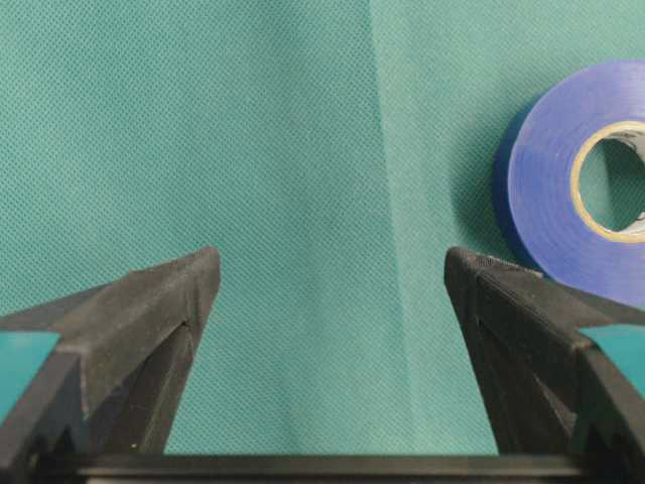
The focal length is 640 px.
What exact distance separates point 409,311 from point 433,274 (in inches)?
0.56

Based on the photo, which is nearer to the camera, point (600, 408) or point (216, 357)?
point (600, 408)

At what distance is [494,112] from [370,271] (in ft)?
0.218

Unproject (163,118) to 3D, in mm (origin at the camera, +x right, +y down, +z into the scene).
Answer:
(-48, -39, 208)

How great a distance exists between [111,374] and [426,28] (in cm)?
15.6

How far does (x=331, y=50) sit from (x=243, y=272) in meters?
0.078

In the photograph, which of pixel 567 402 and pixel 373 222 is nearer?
pixel 567 402

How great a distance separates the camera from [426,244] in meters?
0.210

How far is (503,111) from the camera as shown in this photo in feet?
0.692

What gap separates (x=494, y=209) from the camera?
210 millimetres

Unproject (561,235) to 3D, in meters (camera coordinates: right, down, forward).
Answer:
(0.076, -0.001, 0.194)

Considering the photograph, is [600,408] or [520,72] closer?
[600,408]

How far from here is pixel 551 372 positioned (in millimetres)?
99

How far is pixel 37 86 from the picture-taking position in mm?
207

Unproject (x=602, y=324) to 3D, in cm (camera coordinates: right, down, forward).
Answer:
(4.6, 1.4, 10.0)

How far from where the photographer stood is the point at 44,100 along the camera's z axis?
0.207 m

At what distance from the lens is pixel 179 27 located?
20.8cm

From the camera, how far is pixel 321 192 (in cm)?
21.0

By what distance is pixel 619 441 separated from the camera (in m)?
0.085

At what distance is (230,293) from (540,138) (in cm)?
10.8
